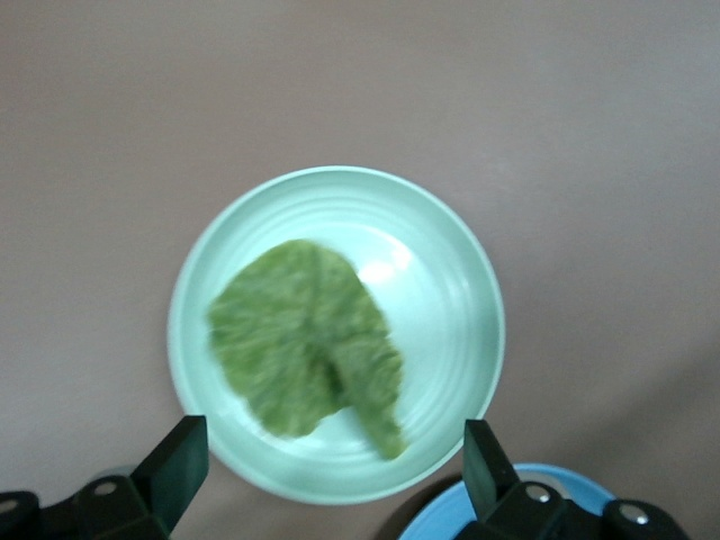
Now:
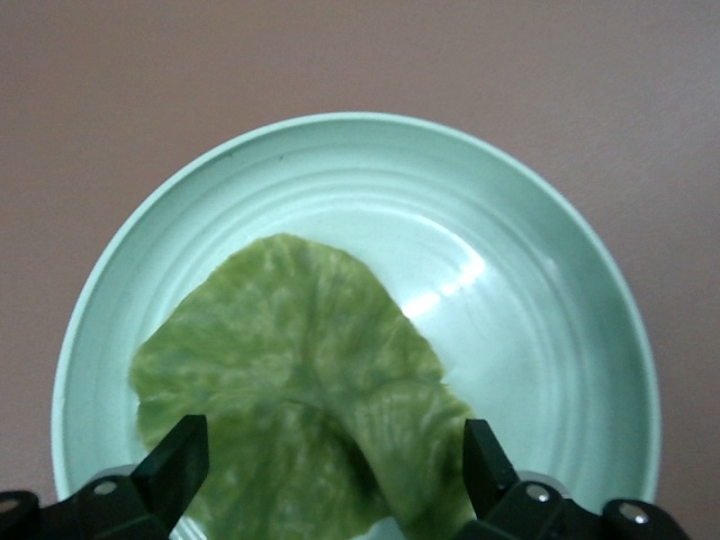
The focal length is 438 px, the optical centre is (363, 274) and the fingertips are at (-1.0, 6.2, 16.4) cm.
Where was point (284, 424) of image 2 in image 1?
[295, 350]
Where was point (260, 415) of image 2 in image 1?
[281, 344]
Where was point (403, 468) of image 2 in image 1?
[360, 382]
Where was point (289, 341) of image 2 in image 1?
[301, 303]
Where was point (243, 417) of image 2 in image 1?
[271, 344]
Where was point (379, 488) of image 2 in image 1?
[345, 391]
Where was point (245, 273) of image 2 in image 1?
[277, 260]
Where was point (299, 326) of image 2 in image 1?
[308, 296]
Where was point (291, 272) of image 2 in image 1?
[305, 263]
